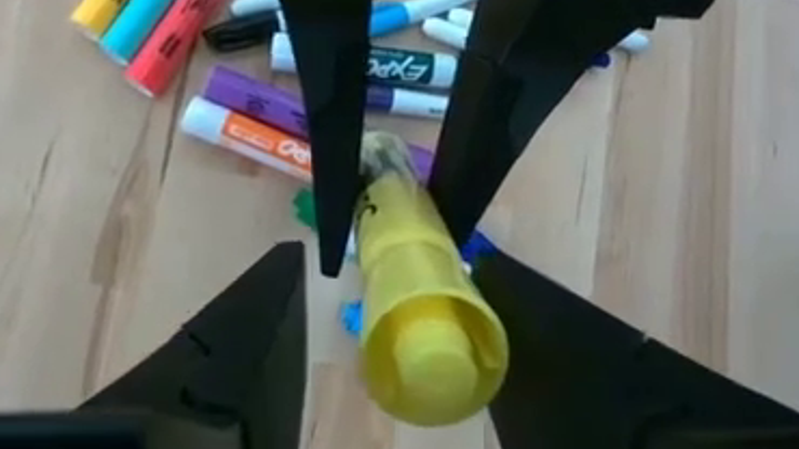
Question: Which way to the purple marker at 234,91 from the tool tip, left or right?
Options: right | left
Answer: left

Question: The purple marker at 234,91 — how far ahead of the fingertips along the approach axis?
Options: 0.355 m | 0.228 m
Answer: 0.228 m

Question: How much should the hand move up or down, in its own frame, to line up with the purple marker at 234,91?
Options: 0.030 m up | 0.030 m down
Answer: 0.030 m down

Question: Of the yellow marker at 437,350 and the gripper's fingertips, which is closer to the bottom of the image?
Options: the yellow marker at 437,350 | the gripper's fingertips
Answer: the yellow marker at 437,350

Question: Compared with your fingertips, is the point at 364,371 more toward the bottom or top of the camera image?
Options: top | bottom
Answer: bottom

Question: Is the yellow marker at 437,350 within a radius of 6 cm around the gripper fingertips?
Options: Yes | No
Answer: Yes

